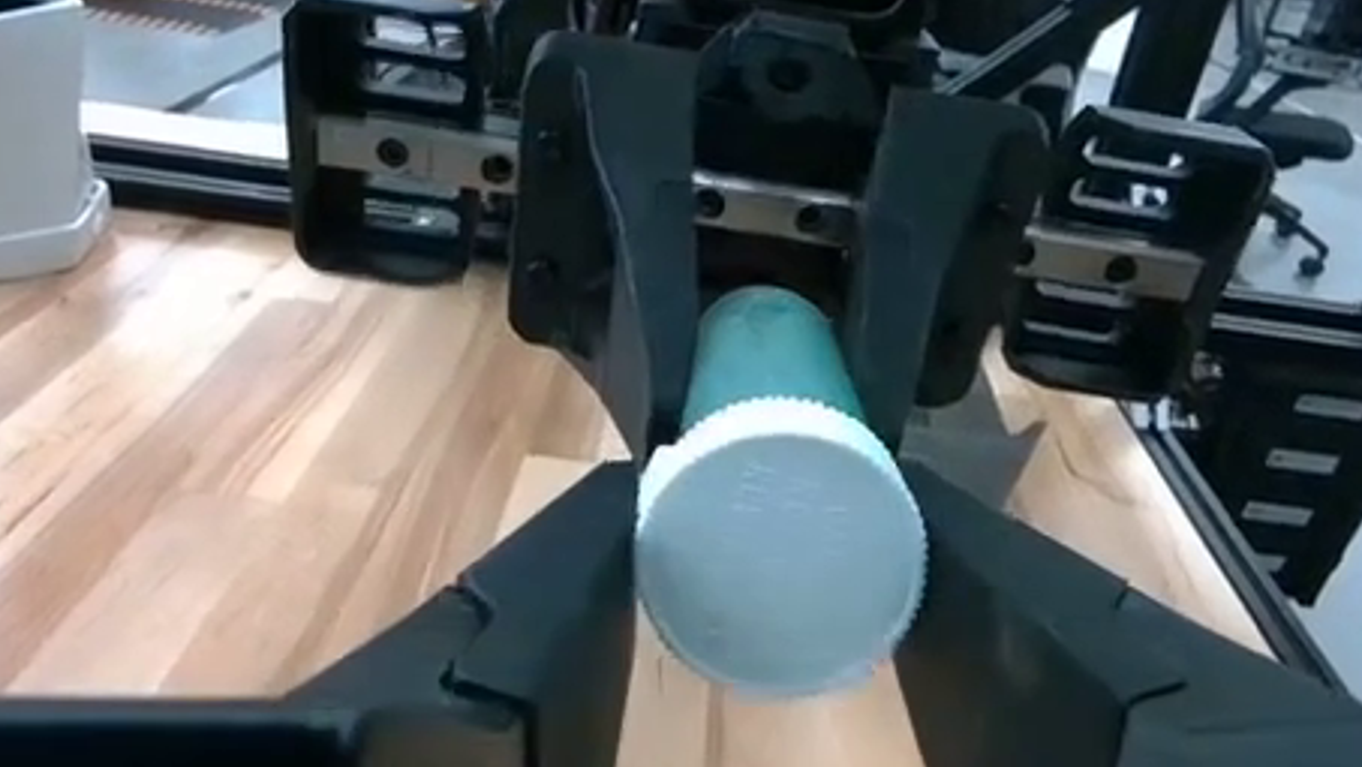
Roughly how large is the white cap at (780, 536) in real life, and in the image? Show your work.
True size ~ 2.8 cm
Edges: (780, 398), (780, 696)
Size in the image = 696 - 398 = 298 px
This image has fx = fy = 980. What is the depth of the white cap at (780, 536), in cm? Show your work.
Distance = focal length * true size / size in the image = 980 * 2.8 / 298 = 9.2 cm
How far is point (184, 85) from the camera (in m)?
3.38
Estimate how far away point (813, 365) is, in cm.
11.2
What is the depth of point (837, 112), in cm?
17.8
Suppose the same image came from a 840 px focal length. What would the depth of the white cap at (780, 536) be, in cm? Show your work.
Distance = focal length * true size / size in the image = 840 * 2.8 / 298 = 7.9 cm
